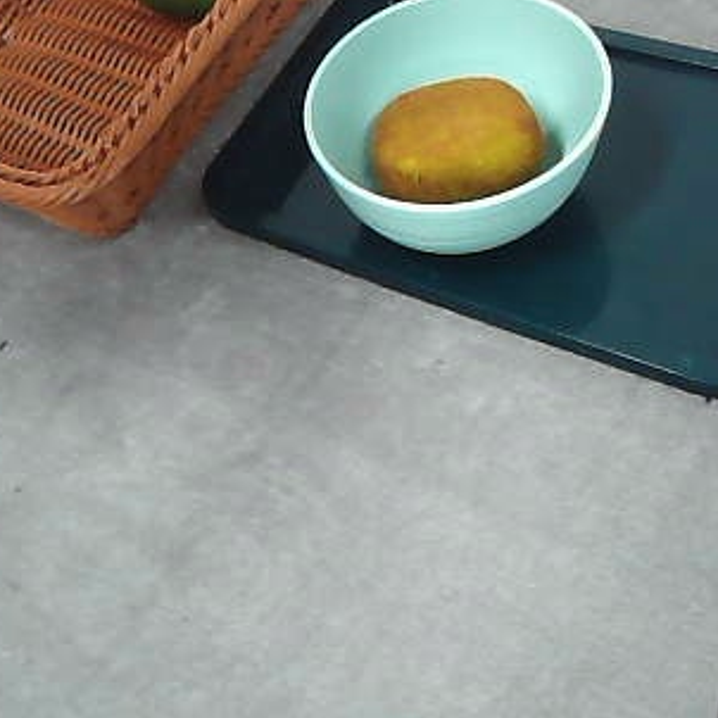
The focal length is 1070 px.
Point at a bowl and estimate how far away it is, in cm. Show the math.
Position in the image: (514, 36)
Endpoints: (357, 216), (565, 8)
Span in the image = √((565 − 357)² + (216 − 8)²) = 294 px
True span ≈ 12.1 cm
Distance = focal length × true span ÷ span in the image = 1070 × 12.1 ÷ 294 = 44.0 cm
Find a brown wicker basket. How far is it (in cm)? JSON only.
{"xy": [3, 63], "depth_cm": 56.0}
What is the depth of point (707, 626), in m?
0.360
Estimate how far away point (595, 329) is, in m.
0.420
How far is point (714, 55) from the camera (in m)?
0.474
